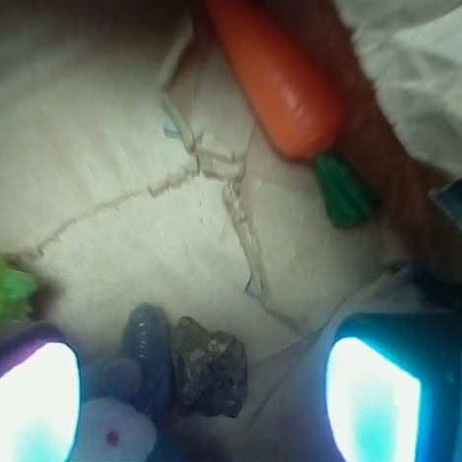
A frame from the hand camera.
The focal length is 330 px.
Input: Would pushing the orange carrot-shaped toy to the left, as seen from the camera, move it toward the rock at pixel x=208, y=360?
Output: Yes
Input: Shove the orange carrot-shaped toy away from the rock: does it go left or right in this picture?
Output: Right
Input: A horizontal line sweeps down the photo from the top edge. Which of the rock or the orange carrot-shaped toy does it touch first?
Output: The orange carrot-shaped toy
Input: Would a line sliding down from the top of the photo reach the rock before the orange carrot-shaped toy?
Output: No
